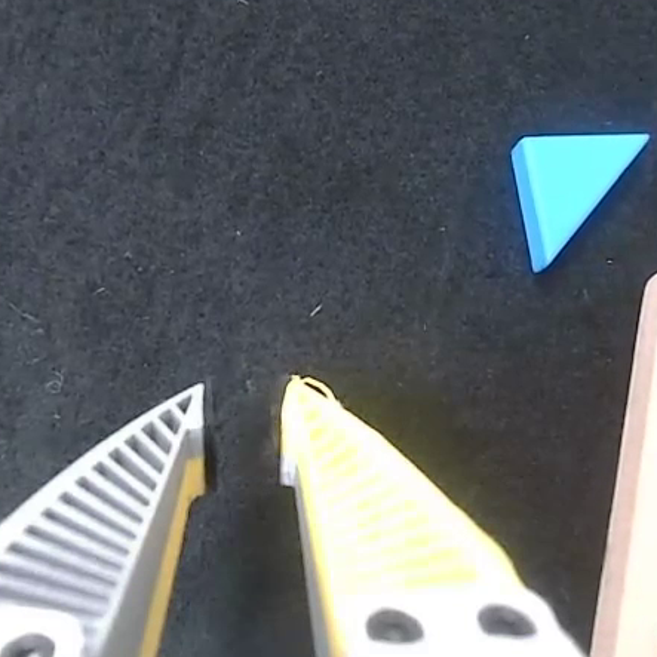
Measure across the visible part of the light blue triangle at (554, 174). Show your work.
True span ≈ 2.4 cm
Edge pixels: (516, 144), (595, 207)
Span in the image = √((595 − 516)² + (207 − 144)²) = 101 px
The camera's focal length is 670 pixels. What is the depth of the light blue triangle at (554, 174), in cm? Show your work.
Distance from the camera = focal length × true span ÷ span in the image = 670 × 2.4 ÷ 101 = 15.9 cm
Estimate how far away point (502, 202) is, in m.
0.172
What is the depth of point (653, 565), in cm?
14.1
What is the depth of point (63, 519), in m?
0.093
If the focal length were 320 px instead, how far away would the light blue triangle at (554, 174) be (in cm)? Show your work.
Distance from the camera = focal length × true span ÷ span in the image = 320 × 2.4 ÷ 101 = 7.6 cm
